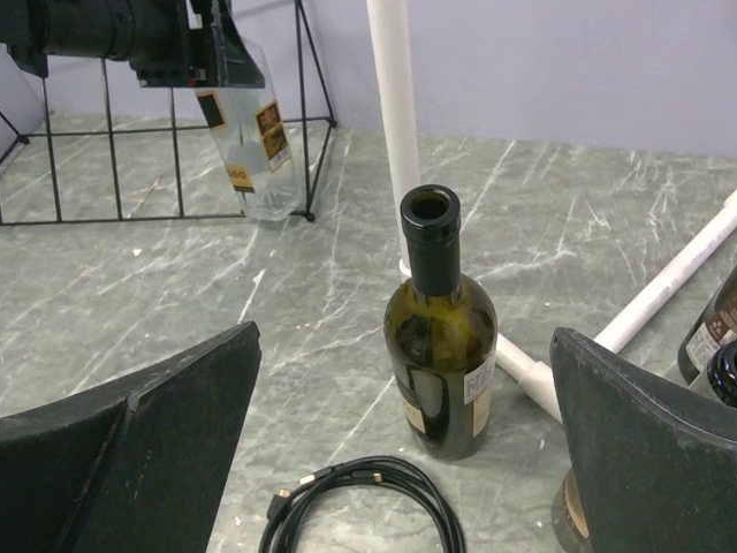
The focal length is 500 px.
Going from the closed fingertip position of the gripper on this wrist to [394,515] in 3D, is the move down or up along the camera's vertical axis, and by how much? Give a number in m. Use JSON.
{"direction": "down", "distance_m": 0.187}

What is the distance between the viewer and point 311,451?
476 millimetres

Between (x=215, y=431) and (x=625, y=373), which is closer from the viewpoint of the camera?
(x=625, y=373)

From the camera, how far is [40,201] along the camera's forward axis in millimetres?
762

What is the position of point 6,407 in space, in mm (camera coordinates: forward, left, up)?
(561, 376, -137)

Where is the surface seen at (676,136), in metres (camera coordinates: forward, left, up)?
(0.614, -0.405, 0.184)

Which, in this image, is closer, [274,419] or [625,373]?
[625,373]

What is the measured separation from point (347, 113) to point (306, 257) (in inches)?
9.85

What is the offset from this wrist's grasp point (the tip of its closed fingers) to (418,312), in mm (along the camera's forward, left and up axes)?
(146, -20, -3)

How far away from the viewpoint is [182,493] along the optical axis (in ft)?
0.354

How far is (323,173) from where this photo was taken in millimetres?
707

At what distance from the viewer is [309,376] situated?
0.523 m

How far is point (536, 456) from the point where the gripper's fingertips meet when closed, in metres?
0.350

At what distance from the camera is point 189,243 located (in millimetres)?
665

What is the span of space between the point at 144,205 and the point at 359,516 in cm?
51.6

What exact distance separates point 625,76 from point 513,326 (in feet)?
1.127

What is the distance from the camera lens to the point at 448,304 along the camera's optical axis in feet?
0.937

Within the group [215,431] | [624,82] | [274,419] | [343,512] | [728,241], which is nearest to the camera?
[215,431]

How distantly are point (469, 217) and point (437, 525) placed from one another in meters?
0.355

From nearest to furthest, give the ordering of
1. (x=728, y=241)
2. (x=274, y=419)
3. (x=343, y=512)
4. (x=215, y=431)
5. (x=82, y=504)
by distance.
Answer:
(x=82, y=504) → (x=215, y=431) → (x=343, y=512) → (x=274, y=419) → (x=728, y=241)

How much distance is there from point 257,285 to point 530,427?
34.5cm

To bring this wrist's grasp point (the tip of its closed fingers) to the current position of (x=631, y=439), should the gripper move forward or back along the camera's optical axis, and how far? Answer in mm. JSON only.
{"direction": "back", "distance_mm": 62}

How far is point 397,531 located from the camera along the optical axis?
1.380 feet

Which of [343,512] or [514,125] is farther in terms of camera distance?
[514,125]

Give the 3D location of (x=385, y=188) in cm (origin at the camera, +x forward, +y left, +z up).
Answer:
(67.0, -2.3, 11.8)

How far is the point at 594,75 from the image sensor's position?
23.09 inches

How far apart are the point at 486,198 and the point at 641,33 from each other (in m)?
0.255
